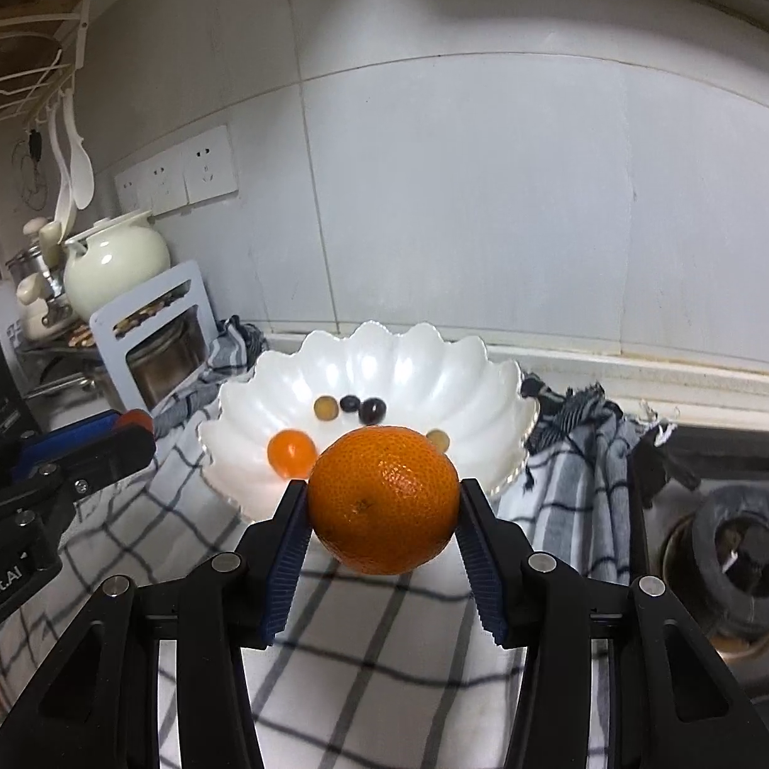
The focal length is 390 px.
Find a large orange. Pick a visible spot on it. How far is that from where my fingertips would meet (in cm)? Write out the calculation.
Where the fingertips would meet: at (386, 490), depth ≈ 12.9 cm
Large orange: at (382, 491), depth ≈ 9.9 cm
Forward = object depth − fingertip depth = 9.9 − 12.9 = -3.0 cm
Right of the fingertips ≈ -0.1 cm
Down from the fingertips ≈ -0.8 cm
Total distance = √(forward² + right² + down²) = √((-3.0)² + (-0.1)² + (-0.8)²) = 3.1 cm
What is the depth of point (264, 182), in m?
0.399
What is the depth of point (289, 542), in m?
0.089
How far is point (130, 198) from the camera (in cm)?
46.0
